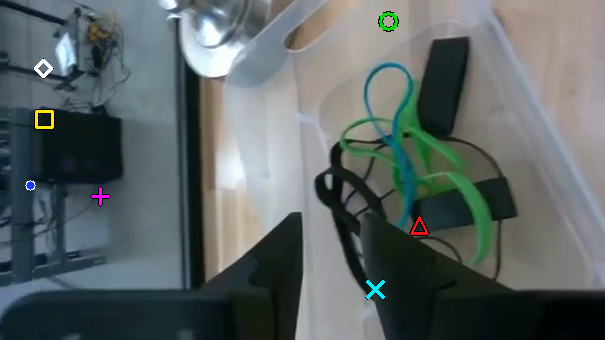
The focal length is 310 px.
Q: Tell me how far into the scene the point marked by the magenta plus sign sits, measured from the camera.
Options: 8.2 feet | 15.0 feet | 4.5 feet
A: 8.2 feet
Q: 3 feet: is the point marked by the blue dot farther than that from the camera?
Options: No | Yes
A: Yes
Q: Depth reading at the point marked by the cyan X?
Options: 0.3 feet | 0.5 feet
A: 0.3 feet
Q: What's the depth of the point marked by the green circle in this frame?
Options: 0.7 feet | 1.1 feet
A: 0.7 feet
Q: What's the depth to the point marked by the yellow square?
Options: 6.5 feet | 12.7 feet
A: 6.5 feet
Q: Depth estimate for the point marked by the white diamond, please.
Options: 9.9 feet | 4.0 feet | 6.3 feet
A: 9.9 feet
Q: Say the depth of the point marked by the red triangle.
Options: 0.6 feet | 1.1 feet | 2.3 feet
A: 0.6 feet
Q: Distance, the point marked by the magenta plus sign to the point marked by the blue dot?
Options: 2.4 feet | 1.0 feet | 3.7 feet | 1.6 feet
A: 1.6 feet
